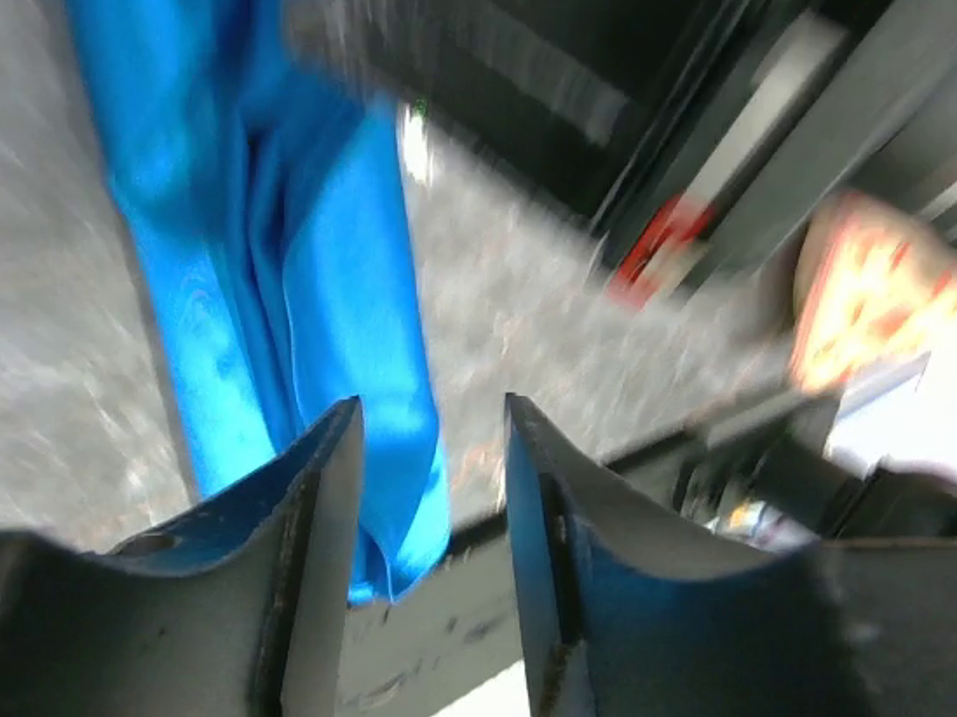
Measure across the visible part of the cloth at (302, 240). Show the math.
True span: about 7.9 cm
Edge pixels: (142, 266), (407, 224)
Span in the image = sqrt((407 - 142)^2 + (266 - 224)^2) = 268 px
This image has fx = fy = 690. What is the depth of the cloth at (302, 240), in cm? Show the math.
Depth = focal length * true span / span in the image = 690 * 7.9 / 268 = 20.3 cm
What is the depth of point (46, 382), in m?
0.19
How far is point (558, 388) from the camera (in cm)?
33.5
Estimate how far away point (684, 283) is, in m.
0.12
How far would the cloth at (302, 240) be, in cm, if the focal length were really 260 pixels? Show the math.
Depth = focal length * true span / span in the image = 260 * 7.9 / 268 = 7.7 cm
